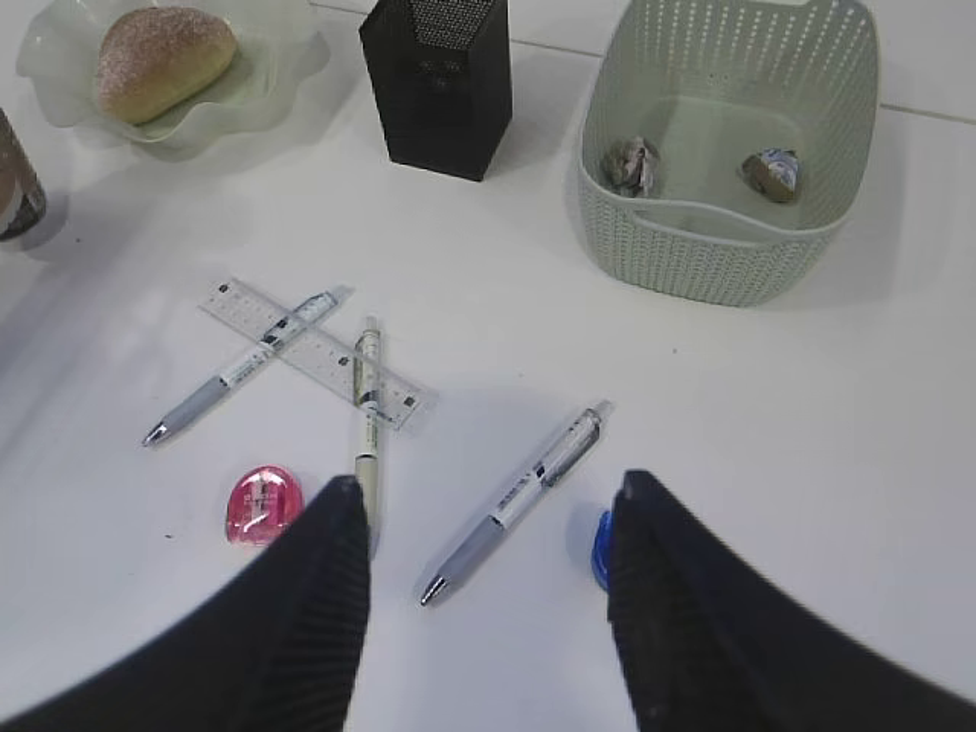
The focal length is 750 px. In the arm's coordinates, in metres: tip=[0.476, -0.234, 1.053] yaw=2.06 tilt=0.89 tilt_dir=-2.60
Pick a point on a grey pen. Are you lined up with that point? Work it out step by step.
Grey pen: pixel (519, 485)
Where the gripper would land if lowered straight down: (515, 637)
Offset right in the image ~ 0.005 m
Offset up in the image ~ 0.075 m
Image right, in the arm's axes = (cos(yaw), sin(yaw)) = (cos(2.06), sin(2.06)) = (-0.470, 0.883)
Image up, in the arm's axes = (-sin(yaw), cos(yaw)) = (-0.883, -0.470)
Move = offset right * image right + offset up * image up = 0.005 * (-0.470, 0.883) + 0.075 * (-0.883, -0.470) = (-0.069, -0.031) m
Goal = tip + move = (0.476, -0.234) + (-0.069, -0.031) = (0.407, -0.265) m
Distance to move = sqrt((-0.069)**2 + (-0.031)**2) = 0.076 m
Lined up (within 0.02 m)? 0.076 >= 0.02, so no
